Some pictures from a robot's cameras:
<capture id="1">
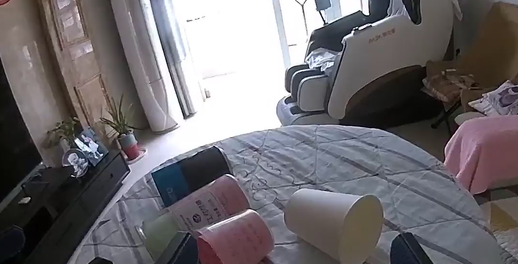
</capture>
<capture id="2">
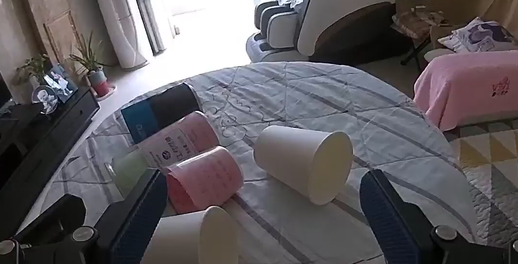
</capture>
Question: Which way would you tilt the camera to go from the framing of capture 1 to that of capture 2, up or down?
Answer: Down

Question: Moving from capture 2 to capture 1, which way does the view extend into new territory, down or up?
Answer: Up

